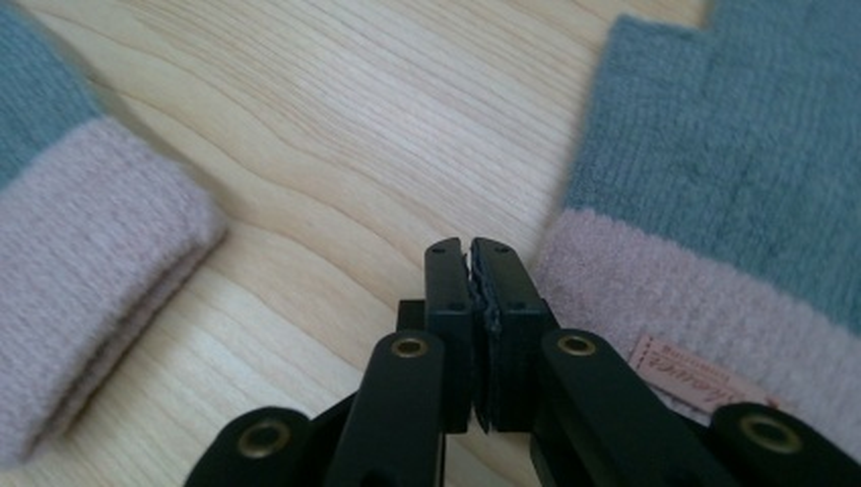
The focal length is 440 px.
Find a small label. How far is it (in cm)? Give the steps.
Location: (679, 372)
Edges: (696, 406), (716, 366)
Apparent span = √((716 − 696)² + (406 − 366)²) = 45 px
Real span ≈ 1.2 cm
Distance from the camera = focal length × real span / apparent span = 440 × 1.2 / 45 = 11.7 cm
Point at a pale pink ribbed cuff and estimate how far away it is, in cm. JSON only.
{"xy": [112, 224], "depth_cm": 11.1}
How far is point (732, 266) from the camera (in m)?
0.117
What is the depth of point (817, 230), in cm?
11.6
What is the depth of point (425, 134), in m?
0.132
